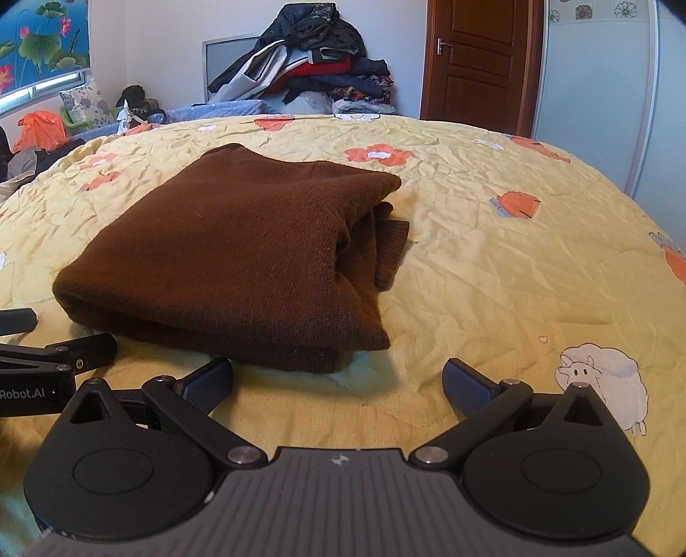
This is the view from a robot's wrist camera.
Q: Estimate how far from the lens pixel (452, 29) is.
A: Depth: 171 centimetres.
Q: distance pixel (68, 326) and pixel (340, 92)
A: Close to 208 centimetres.
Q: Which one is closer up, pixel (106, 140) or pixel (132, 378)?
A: Pixel (132, 378) is nearer.
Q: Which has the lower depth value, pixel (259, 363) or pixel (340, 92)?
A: Pixel (259, 363) sits closer.
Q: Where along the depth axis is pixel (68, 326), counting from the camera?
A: Roughly 16 centimetres.
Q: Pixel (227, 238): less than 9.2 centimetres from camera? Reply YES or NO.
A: NO
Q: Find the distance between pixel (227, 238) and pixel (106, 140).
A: About 78 centimetres, straight-line.
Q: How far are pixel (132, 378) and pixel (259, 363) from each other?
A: That's roughly 7 centimetres.
